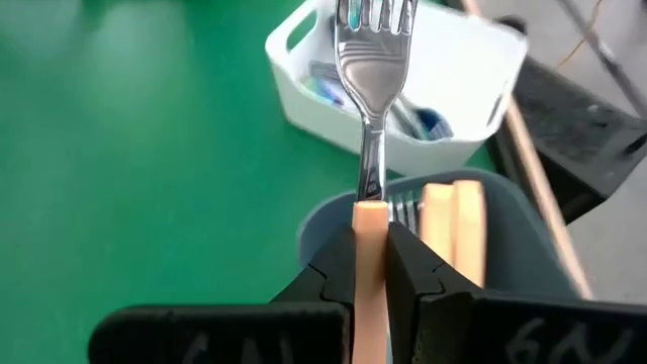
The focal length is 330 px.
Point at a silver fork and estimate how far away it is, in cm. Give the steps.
Position in the image: (371, 51)
Edges: (365, 200), (375, 30)
Span in the image = √((375 - 365)² + (200 - 30)²) = 170 px
Physical span ≈ 5.5 cm
Depth = focal length × physical span / span in the image = 330 × 5.5 / 170 = 10.7 cm
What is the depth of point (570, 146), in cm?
67.2
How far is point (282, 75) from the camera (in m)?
0.281
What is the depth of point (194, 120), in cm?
34.3
